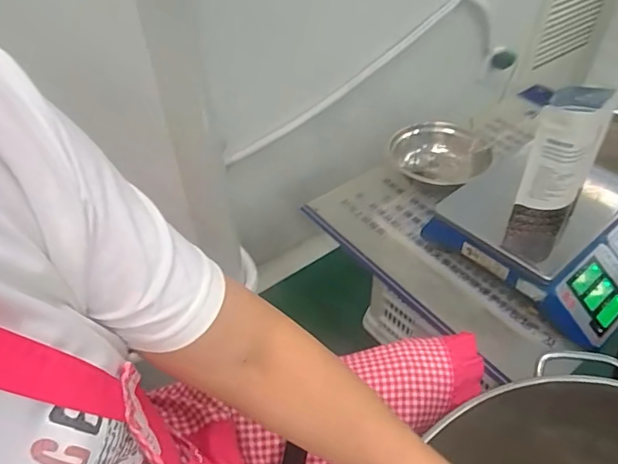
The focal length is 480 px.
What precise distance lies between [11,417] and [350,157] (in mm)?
884

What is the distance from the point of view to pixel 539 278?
2.300ft

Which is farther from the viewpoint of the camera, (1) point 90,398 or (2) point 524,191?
(2) point 524,191

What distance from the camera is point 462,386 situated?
55.4cm

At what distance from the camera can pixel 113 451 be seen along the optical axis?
262 millimetres

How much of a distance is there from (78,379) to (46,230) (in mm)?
75

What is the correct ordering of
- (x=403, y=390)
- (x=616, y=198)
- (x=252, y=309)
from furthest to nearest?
1. (x=616, y=198)
2. (x=403, y=390)
3. (x=252, y=309)

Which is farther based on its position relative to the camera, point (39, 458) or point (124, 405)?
point (124, 405)

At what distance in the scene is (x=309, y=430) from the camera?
380 millimetres

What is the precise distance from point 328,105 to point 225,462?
32.48 inches

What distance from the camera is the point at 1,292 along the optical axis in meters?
0.213

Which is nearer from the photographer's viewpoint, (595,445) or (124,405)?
(124,405)

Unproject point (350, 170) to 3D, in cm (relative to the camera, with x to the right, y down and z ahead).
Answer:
(9.0, -12.9, 102.7)

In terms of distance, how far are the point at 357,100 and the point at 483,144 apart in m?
0.316

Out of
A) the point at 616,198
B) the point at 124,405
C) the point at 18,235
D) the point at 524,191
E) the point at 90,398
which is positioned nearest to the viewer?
the point at 18,235

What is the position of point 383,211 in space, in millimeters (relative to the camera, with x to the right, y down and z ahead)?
(148, -39, 949)

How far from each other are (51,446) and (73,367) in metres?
0.037

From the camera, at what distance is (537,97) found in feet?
4.130

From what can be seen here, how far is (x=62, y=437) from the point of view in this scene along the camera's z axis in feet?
0.769

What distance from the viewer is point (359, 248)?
885mm

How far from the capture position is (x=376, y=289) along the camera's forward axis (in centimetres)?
105.4

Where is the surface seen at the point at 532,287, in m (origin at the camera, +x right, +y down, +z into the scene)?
(0.343, 0.085, 0.717)

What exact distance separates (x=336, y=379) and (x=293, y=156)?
2.272ft
